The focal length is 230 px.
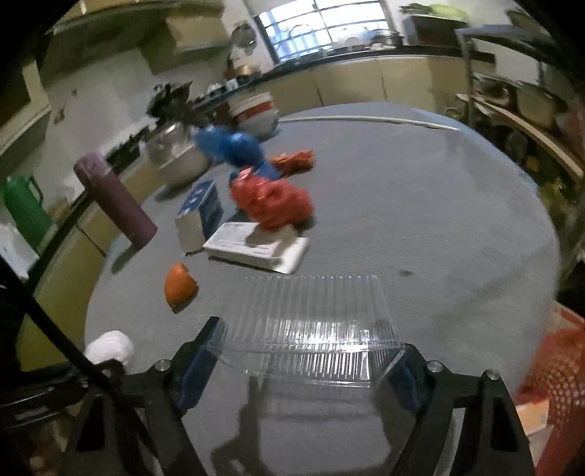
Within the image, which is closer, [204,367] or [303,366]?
[204,367]

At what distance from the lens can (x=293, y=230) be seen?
9.10 inches

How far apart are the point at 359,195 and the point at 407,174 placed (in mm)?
74

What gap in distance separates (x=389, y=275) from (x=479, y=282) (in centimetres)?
7.9

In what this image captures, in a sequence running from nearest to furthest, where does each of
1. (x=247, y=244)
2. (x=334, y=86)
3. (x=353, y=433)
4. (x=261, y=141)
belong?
(x=353, y=433)
(x=247, y=244)
(x=261, y=141)
(x=334, y=86)

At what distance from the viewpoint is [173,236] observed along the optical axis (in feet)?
1.144

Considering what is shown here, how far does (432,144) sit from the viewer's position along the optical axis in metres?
0.273

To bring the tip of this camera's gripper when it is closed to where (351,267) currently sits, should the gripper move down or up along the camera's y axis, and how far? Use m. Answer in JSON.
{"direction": "up", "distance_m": 0.028}

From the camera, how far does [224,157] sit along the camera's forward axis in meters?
0.246

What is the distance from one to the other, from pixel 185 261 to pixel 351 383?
0.256 metres

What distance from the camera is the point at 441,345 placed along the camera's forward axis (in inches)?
4.70

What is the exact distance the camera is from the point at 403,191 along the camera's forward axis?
8.92 inches

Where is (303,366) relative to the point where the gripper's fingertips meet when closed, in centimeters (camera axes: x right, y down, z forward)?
(0.4, 4.0, 1.6)

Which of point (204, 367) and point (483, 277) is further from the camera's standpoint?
point (483, 277)

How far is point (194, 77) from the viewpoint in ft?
4.441

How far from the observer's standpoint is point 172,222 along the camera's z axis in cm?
39.2

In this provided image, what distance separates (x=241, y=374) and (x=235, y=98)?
4.871 feet

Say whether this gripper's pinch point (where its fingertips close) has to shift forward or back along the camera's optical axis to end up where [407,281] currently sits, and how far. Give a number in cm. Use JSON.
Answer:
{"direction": "forward", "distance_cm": 3.1}

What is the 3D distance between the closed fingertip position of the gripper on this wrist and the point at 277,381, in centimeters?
5.7

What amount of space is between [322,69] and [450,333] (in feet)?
5.144

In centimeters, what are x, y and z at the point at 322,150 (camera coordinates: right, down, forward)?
(4.6, -19.0, 36.3)

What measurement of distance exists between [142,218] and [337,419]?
0.457 m

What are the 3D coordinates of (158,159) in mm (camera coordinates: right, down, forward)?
(-342, -244, 445)

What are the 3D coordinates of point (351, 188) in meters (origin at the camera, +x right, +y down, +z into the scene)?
(0.068, -0.085, 0.260)

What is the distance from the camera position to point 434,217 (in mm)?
188

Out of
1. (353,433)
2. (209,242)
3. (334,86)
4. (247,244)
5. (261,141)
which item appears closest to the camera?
(353,433)
